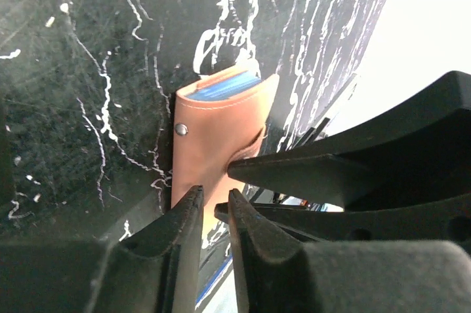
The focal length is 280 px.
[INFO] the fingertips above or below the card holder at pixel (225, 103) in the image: Below.
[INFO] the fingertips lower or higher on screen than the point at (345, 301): Higher.
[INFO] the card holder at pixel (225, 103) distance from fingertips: 47 mm.
